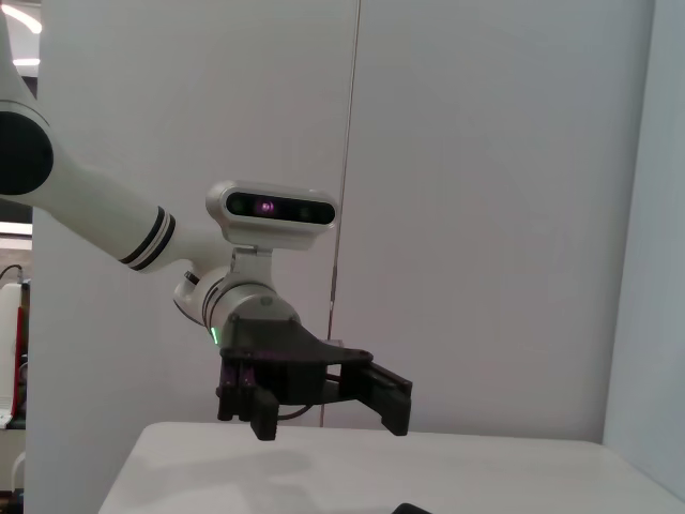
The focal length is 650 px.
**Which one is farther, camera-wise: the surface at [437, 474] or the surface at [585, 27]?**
The surface at [585, 27]

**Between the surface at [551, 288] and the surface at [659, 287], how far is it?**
124 mm

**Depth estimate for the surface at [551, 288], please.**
803 mm

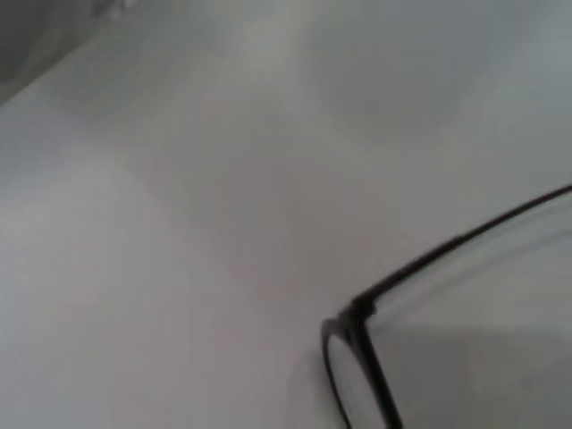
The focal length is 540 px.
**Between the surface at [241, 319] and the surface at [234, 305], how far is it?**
8 mm

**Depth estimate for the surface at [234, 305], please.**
266 mm

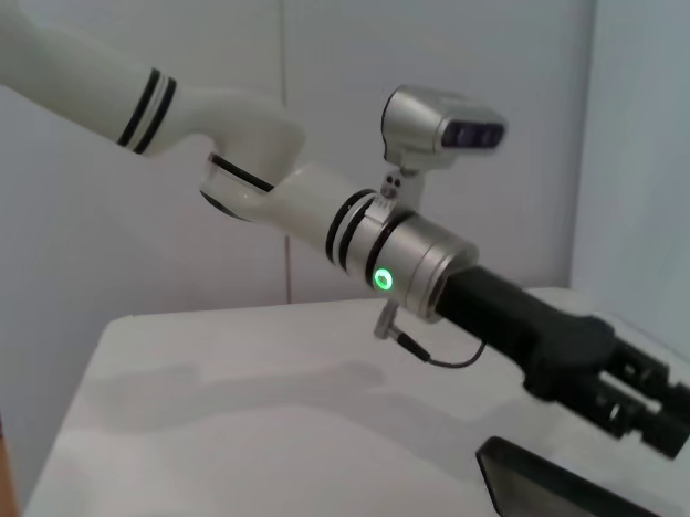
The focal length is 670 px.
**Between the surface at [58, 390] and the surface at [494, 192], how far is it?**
562 mm

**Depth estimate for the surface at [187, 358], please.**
628 mm

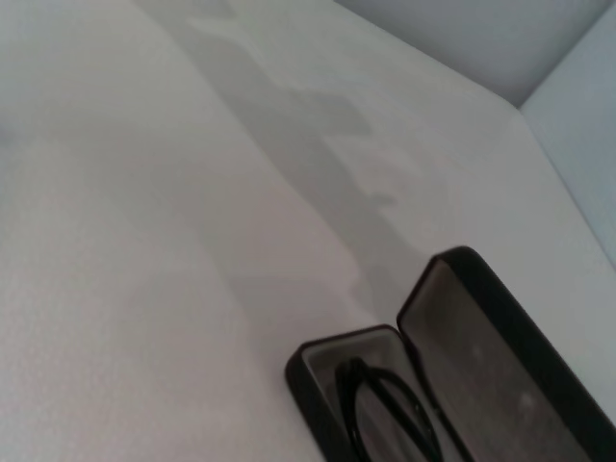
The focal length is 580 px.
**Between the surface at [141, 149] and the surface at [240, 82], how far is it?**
105 mm

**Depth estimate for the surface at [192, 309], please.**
213 mm

